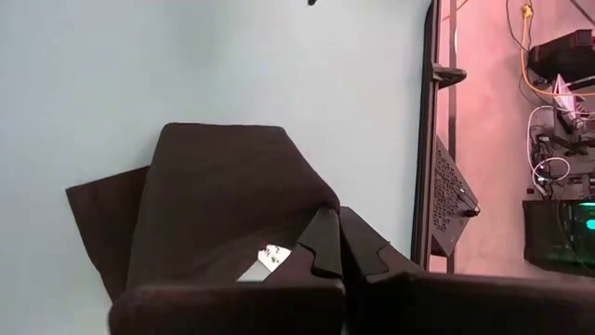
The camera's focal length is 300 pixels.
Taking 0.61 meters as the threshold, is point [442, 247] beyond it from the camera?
yep
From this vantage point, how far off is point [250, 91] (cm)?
about 33.1 centimeters
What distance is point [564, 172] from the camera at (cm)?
about 233.3 centimeters
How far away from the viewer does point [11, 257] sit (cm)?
about 21.7 centimeters
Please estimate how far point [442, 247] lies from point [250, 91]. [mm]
about 764 millimeters
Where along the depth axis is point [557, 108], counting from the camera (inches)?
about 100.9 inches
